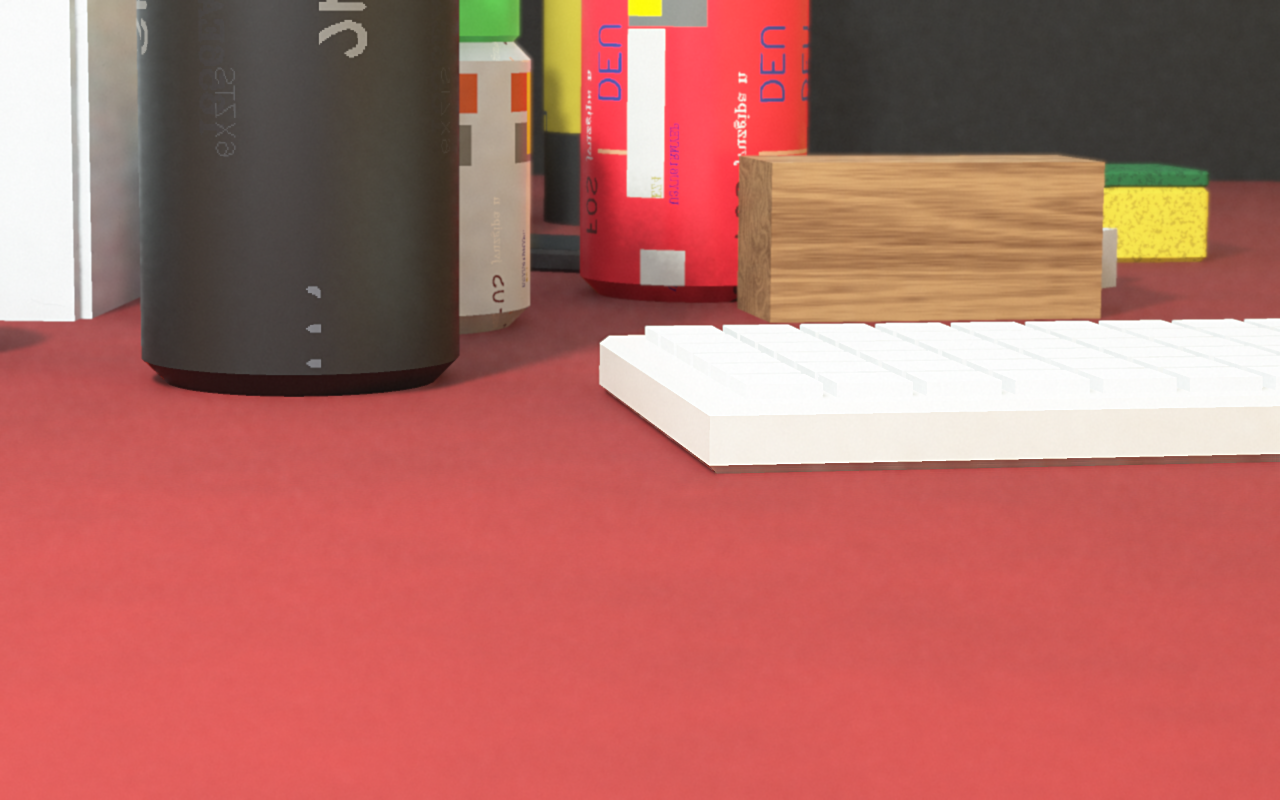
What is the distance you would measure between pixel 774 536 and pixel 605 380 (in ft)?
0.63

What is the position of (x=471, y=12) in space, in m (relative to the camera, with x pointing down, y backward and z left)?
(-0.109, -0.825, 0.047)

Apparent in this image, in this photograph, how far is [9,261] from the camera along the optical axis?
0.86 meters

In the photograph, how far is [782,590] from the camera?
0.47 metres

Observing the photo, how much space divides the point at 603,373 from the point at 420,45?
0.09 metres

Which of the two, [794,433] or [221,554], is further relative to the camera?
[794,433]

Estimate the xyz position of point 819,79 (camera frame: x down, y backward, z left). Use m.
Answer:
(-0.180, -1.643, -0.101)

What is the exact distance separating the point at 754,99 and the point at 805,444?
0.35 metres

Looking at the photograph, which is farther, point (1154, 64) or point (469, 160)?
point (1154, 64)

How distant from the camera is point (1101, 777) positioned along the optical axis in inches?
14.02

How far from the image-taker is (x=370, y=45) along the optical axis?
68.9cm

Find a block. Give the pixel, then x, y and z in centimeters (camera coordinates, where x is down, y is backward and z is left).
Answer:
[920, 237], at (-4.9, -88.2, -8.4)

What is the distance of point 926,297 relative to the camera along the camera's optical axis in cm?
88.4

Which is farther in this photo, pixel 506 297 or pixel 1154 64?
pixel 1154 64

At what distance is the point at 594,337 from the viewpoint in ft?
2.73

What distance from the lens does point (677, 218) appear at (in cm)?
92.5

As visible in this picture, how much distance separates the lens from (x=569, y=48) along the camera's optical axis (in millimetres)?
1257

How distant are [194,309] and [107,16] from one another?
0.720 ft
